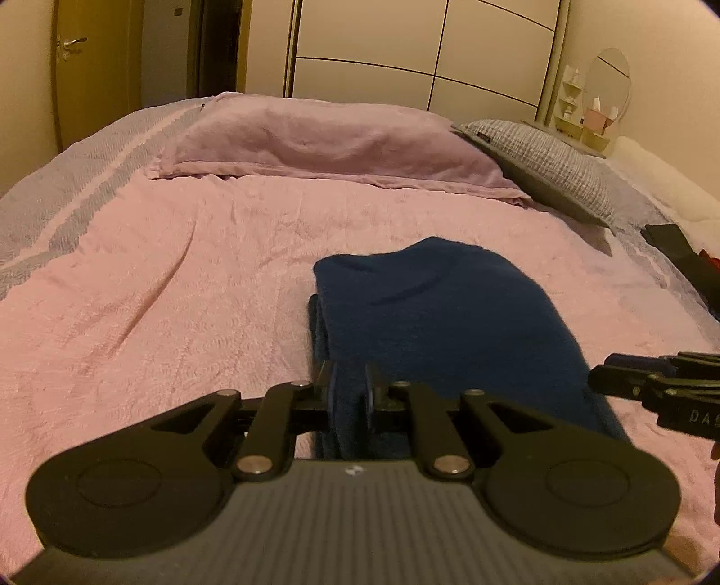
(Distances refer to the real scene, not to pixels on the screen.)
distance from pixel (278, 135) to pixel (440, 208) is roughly 12.4 inches
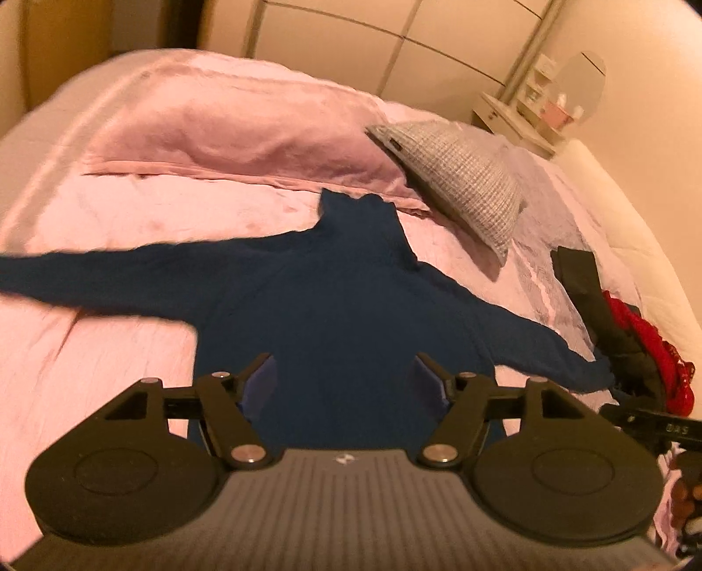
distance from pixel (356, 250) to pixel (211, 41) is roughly 73.8 inches
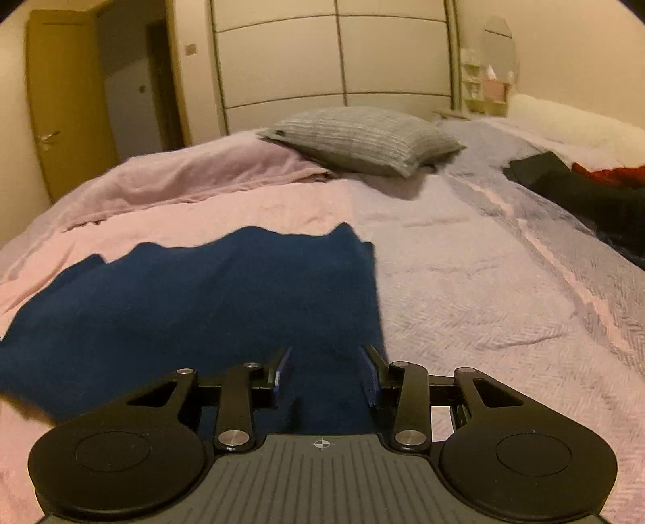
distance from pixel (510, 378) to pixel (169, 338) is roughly 10.4 inches
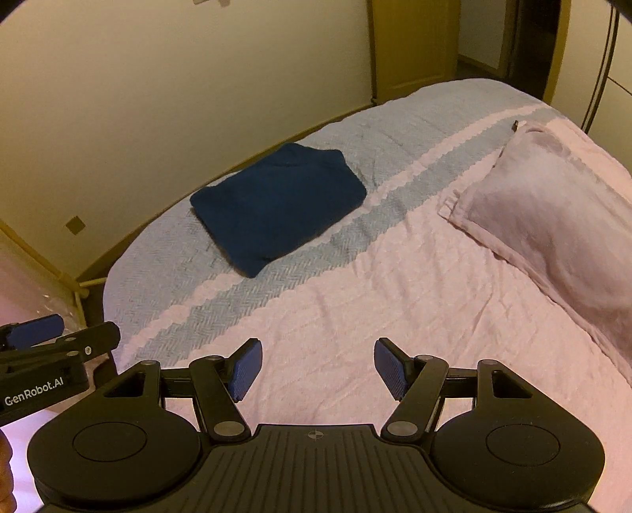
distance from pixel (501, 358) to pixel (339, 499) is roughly 18.8 inches
